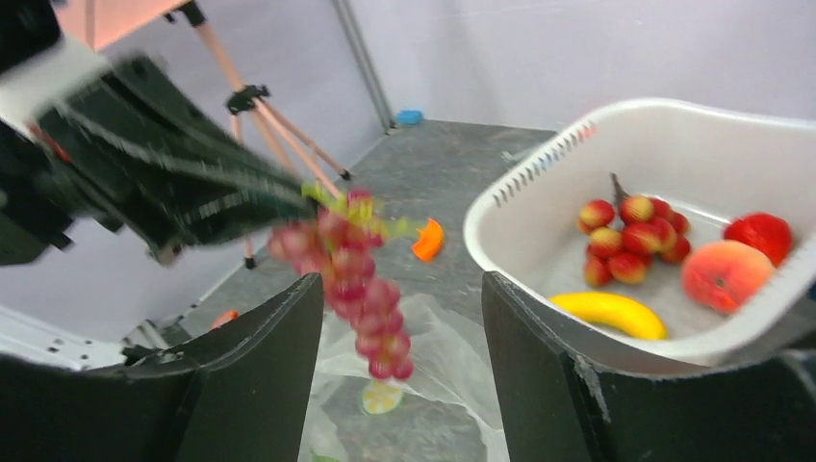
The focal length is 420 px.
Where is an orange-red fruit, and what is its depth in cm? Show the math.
Pixel: (638, 235)
Opposite edges: (641, 223), (641, 254)
Apparent span = 254 - 223 = 31 px
Physical span ≈ 3.5 cm
Distance = focal length * physical span / apparent span = 420 * 3.5 / 31 = 47.4 cm
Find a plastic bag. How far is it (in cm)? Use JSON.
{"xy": [451, 380], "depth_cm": 49.8}
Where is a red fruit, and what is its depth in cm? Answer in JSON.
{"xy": [760, 230], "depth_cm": 44.8}
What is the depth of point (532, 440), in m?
0.092
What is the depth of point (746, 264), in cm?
40.7
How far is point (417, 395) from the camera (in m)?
0.500
